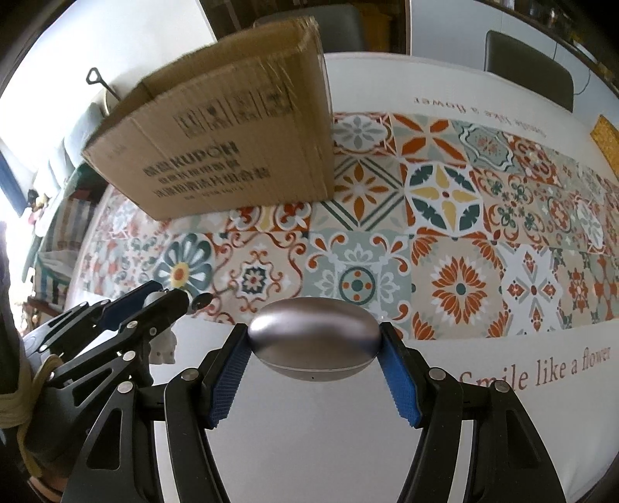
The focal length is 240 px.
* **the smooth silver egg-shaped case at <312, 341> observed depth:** 0.095 metres
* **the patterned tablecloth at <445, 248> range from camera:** 0.189 metres
